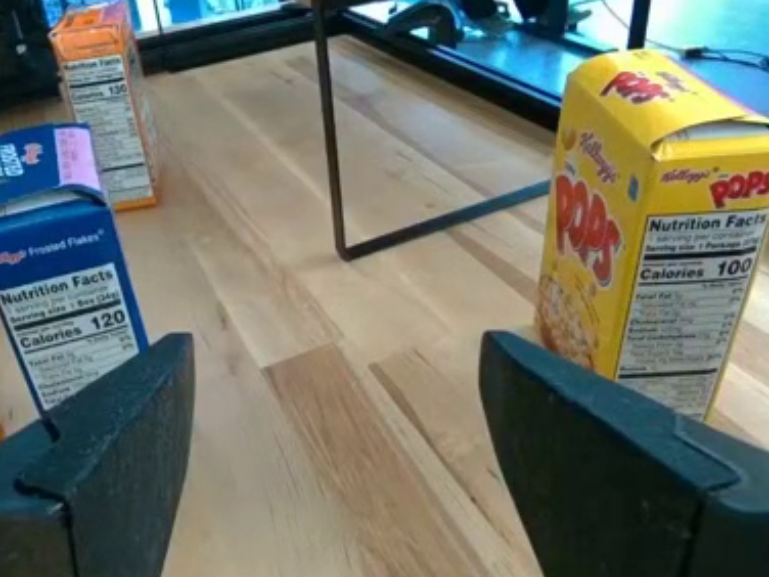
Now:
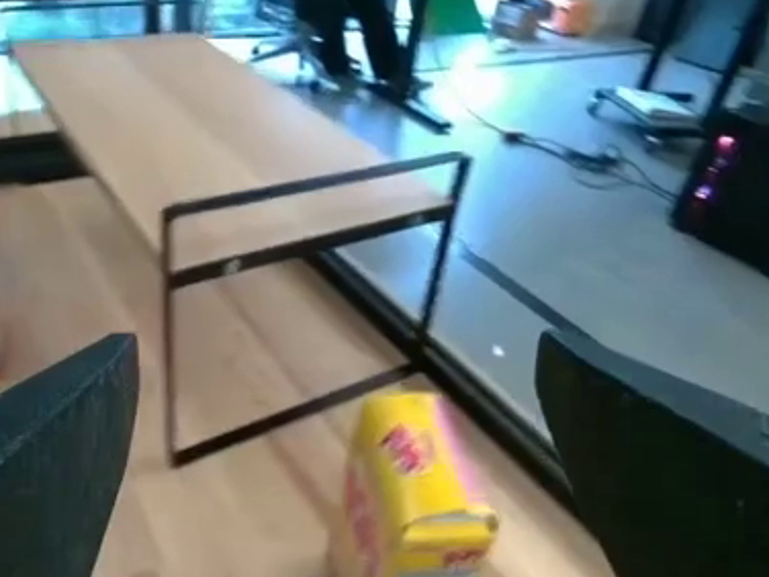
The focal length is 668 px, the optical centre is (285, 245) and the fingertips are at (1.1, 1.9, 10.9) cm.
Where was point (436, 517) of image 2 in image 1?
[697, 129]
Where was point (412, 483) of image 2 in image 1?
[653, 107]
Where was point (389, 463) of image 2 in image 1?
[617, 101]
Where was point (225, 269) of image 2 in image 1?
out of view
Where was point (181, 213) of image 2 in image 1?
out of view
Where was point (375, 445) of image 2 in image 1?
[595, 98]
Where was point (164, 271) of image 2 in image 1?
out of view
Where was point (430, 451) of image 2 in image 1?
[675, 83]
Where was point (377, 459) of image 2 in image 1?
[600, 107]
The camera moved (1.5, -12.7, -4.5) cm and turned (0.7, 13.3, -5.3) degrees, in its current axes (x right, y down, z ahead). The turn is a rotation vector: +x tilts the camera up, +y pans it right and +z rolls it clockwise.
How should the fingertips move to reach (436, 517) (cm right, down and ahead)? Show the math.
In image 1: (697, 129)
Lens distortion: small
With the camera's turn undone = (697, 129) rotated by (-0.7, -13.3, 5.3) degrees = (514, 177)
Disparity in y = 177 − 517 = -340 px
Pixels from centre = 177 − 245 = -68 px
Depth = (focal length × move down − pixels from centre × move ahead) / disparity = (668 × (-12.7) − (-68) × (-4.5)) / (-340) = (-8483.6 − 306) / (-340) = -8789.6 / (-340) = 25.9 cm
Right of the camera = (x − centre x) × depth / focal length = (436 − 285) × 25.9 / 668 = 5.9 cm
Down from the camera = (y − centre y) × depth / focal length = (517 − 245) × 25.9 / 668 = 10.5 cm
Offset = (right, down, depth) − fingertips = (5.9, 10.5, 25.9) − (1.1, 1.9, 10.9) = (4.8, 8.6, 15.0) cm
If I closed now, would that point be between the fingertips? no
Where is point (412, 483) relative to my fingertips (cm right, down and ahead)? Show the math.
In image 1: (653, 107)
Lens distortion: small
With the camera's turn undone = (653, 107) rotated by (-0.7, -13.3, 5.3) degrees = (480, 152)
Disparity in y = 152 − 483 = -331 px
Pixels from centre = 152 − 245 = -93 px
Depth = (focal length × move down − pixels from centre × move ahead) / disparity = (668 × (-12.7) − (-93) × (-4.5)) / (-331) = (-8483.6 − 418.5) / (-331) = -8902.1 / (-331) = 26.9 cm
Right of the camera = (x − centre x) × depth / focal length = (412 − 285) × 26.9 / 668 = 5.1 cm
Down from the camera = (y − centre y) × depth / focal length = (483 − 245) × 26.9 / 668 = 9.6 cm
Offset = (right, down, depth) − fingertips = (5.1, 9.6, 26.9) − (1.1, 1.9, 10.9) = (4.0, 7.7, 16.0) cm
If I closed now, would that point be between the fingertips? no
